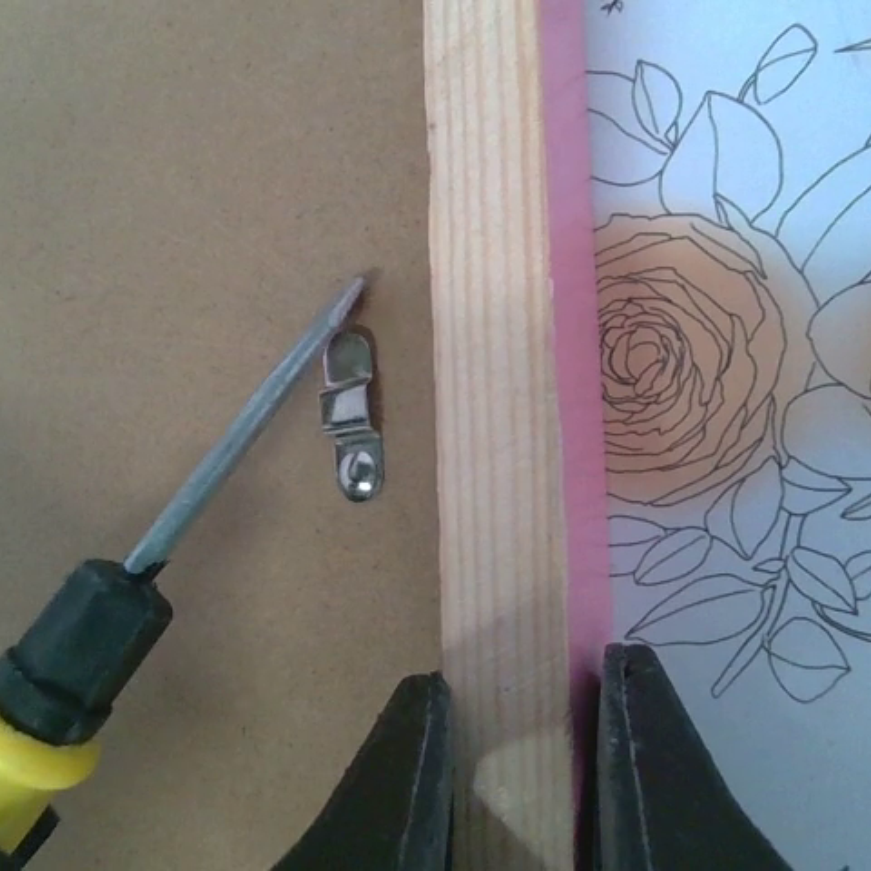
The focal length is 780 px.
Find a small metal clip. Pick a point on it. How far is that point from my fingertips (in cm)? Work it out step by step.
Where the fingertips would meet: pixel (490, 719), depth: about 9.5 cm
Small metal clip: pixel (345, 358), depth: about 11.3 cm
Forward = object depth - fingertip depth = 11.3 - 9.5 = 1.8 cm
Right of the fingertips: about -2.1 cm
Down from the fingertips: about -4.6 cm
Distance = sqrt(forward^2 + right^2 + down^2) = sqrt(1.8^2 + (-2.1)^2 + (-4.6)^2) = 5.4 cm
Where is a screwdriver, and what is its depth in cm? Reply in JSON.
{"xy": [9, 752], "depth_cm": 8.7}
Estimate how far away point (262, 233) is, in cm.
12.0
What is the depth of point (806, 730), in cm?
9.2
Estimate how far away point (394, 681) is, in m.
0.108
